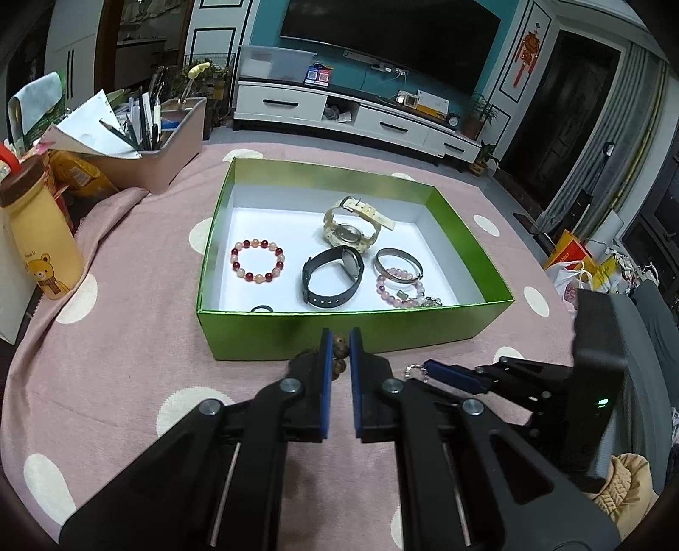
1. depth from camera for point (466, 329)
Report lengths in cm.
From the lens, point (466, 329) is about 23.9 centimetres away.
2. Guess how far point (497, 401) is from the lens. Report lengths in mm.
Point (497, 401) has a depth from the camera of 218 millimetres.
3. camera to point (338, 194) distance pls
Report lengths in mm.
The camera sees point (338, 194) at a depth of 329 millimetres.
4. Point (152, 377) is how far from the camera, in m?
In this image, the depth of point (152, 377) is roughly 0.155 metres.
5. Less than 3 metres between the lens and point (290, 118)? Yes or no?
Yes.
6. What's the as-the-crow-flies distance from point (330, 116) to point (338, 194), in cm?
Taking depth into account, point (330, 116) and point (338, 194) are 164.2 centimetres apart.
